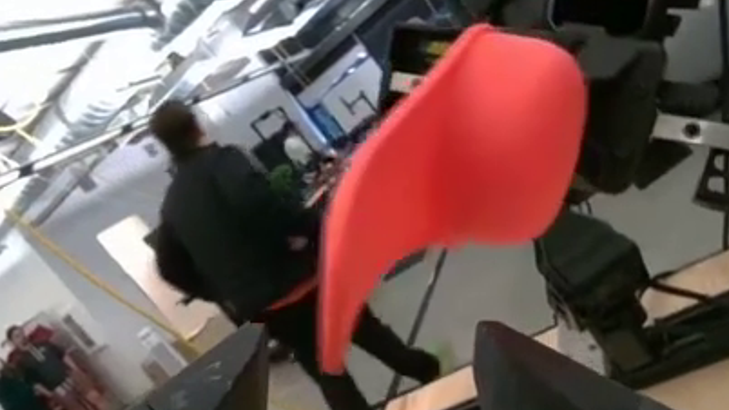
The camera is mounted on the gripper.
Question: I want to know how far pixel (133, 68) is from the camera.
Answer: That's 487.8 cm.

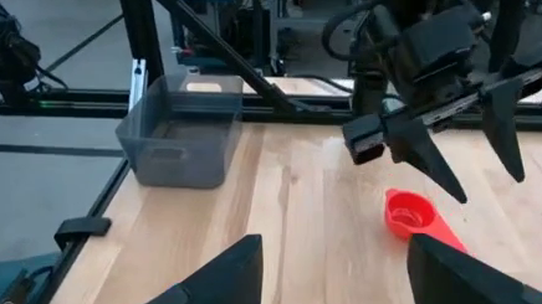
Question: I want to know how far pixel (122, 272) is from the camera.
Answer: That's 43.1 cm.

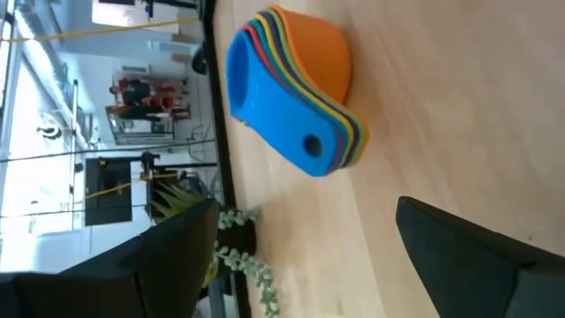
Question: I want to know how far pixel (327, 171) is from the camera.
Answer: That's 13.8 cm.

